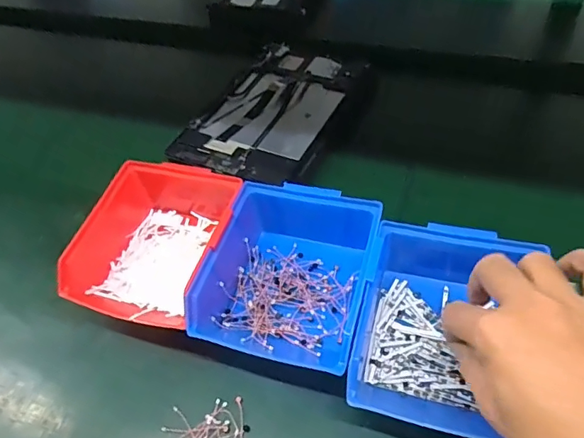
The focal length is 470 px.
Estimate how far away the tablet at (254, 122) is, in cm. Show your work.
Edge pixels: (166, 156), (368, 65)
True size ≈ 25.9 cm
Size in the image = √((368 − 166)² + (156 − 65)²) = 222 px
Depth = focal length × true size ÷ size in the image = 470 × 25.9 ÷ 222 = 54.8 cm
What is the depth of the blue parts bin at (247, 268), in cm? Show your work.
Edge pixels: (301, 186), (261, 358)
True size ≈ 14.3 cm
Size in the image = √((301 − 261)² + (358 − 186)²) = 177 px
Depth = focal length × true size ÷ size in the image = 470 × 14.3 ÷ 177 = 38.0 cm
